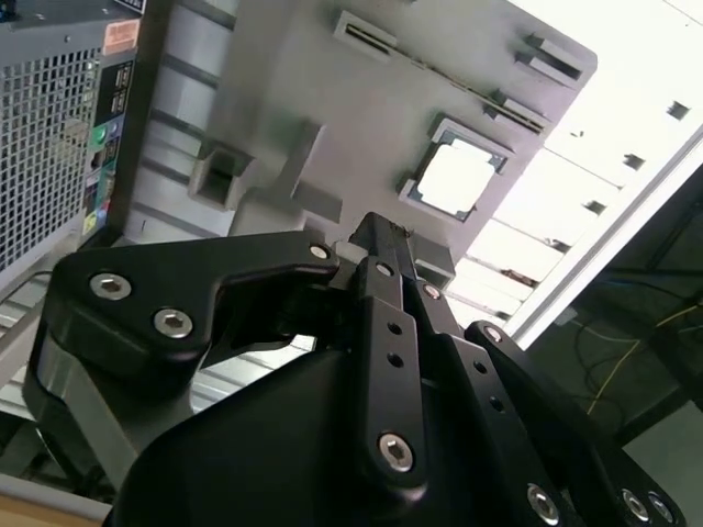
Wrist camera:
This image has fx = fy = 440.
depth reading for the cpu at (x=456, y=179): 12 in
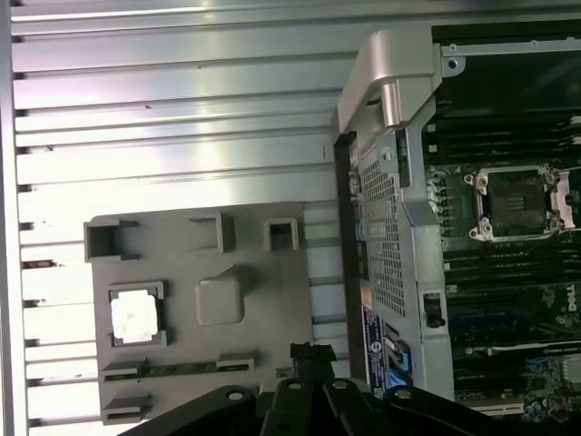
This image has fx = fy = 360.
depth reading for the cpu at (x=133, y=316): 14 in
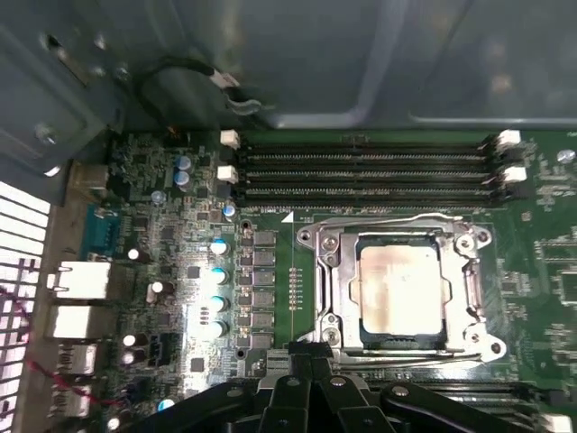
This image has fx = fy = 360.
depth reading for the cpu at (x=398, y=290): 7 in
